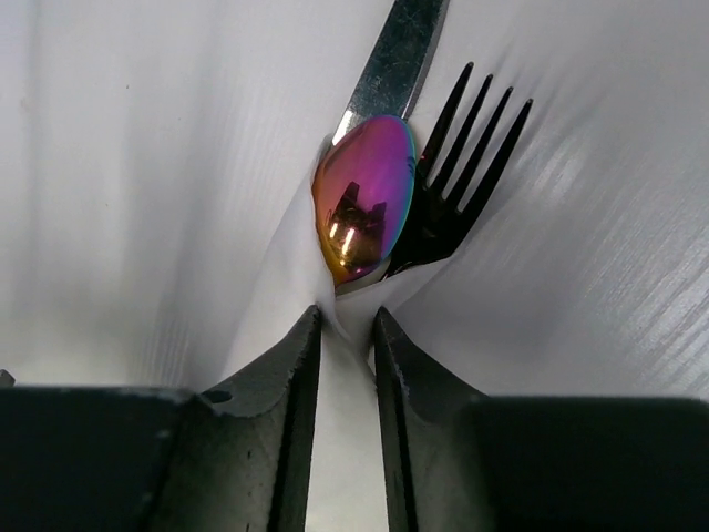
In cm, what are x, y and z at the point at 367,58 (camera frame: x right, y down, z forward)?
(0.3, -6.3, 13.1)

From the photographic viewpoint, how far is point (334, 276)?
134 mm

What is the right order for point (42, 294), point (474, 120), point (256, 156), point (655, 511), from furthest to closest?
point (42, 294) → point (256, 156) → point (474, 120) → point (655, 511)

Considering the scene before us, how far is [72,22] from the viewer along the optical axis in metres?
0.20

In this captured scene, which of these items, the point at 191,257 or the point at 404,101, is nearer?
the point at 404,101

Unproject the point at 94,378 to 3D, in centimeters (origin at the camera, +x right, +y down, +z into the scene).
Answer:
(-15.8, 6.8, 25.9)

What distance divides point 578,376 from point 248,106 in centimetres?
14.0

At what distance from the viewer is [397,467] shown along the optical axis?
0.281 feet

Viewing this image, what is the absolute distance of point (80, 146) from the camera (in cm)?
21.3

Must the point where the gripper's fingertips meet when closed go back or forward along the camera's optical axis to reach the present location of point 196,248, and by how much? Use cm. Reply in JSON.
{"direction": "forward", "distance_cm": 3.8}

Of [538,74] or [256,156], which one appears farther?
[256,156]

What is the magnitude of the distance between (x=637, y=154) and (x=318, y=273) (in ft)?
0.30

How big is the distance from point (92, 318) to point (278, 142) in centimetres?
16.9

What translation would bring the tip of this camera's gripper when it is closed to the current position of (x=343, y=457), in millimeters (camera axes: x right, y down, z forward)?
(-2, 57, 20)

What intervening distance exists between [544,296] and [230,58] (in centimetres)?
13.3

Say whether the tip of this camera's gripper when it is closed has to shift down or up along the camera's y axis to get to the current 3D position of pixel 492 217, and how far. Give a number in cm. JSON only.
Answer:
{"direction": "up", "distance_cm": 3.2}

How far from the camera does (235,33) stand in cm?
15.2

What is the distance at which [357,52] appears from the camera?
0.433 ft

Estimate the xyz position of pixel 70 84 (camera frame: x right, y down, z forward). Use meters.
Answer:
(-0.137, -0.087, 0.206)

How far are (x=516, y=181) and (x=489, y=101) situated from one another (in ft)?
0.07

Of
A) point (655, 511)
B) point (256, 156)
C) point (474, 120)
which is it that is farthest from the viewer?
point (256, 156)

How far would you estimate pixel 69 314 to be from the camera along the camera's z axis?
0.26 m

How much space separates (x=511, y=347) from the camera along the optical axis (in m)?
0.13

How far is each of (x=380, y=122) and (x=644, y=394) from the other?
0.10 meters

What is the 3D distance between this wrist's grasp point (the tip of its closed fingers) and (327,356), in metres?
0.02

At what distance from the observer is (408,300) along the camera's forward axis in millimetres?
138

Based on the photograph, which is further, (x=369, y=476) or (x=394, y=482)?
(x=369, y=476)
